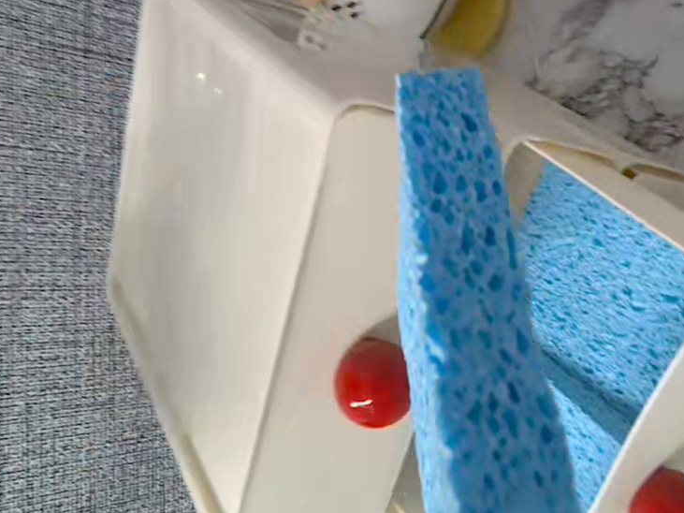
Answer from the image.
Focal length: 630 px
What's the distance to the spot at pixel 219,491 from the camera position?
Its depth is about 276 millimeters.
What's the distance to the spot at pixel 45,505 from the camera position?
Its depth is about 731 millimeters.
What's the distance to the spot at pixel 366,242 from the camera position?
Its depth is about 217 millimeters.
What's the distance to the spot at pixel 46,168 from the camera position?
Its depth is about 744 millimeters.
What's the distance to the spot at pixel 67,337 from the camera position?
Its depth is about 747 millimeters.
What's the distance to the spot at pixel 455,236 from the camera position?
Its depth is about 85 millimeters.
